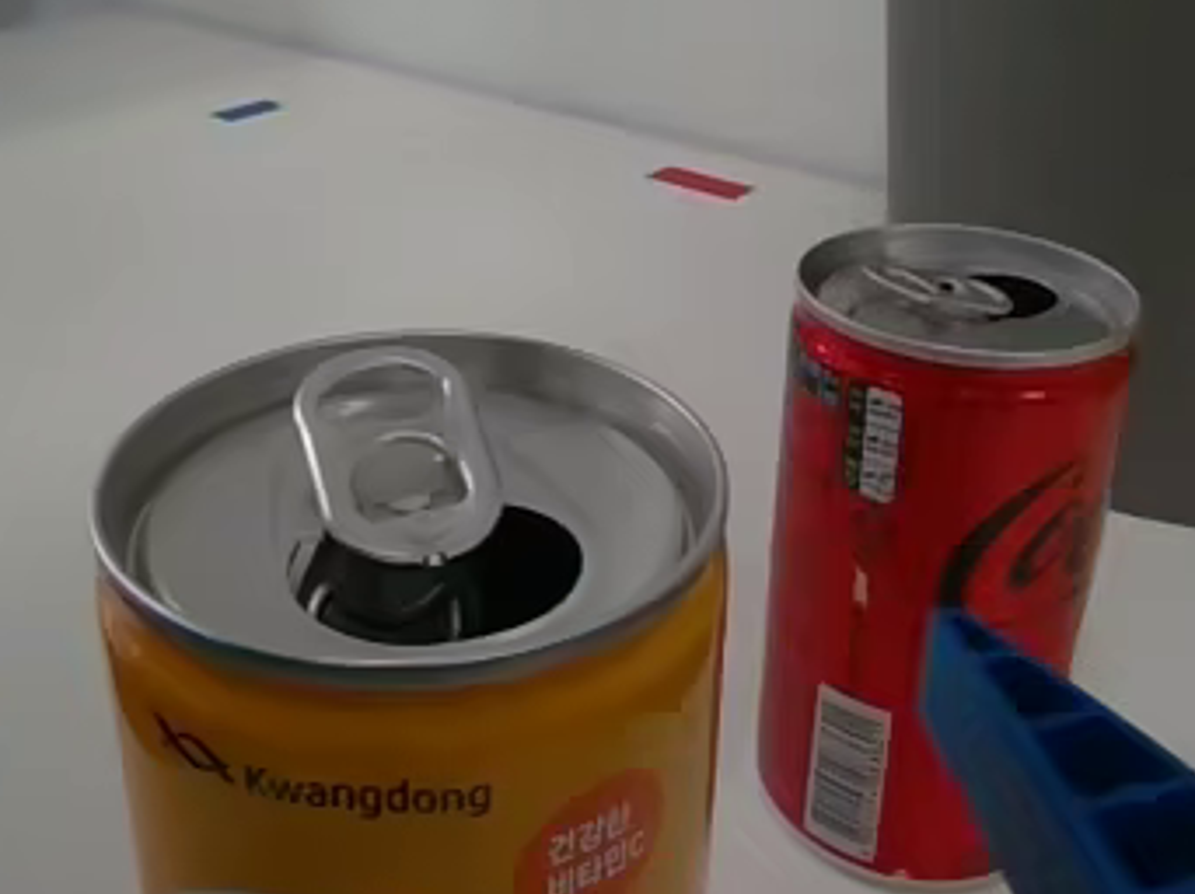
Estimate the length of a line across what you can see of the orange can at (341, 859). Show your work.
True size ~ 4.7 cm
Edge pixels: (138, 859), (704, 859)
Size in the image = 704 - 138 = 566 px
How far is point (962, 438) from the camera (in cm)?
20.0
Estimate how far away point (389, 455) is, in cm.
11.9
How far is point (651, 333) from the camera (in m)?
0.449
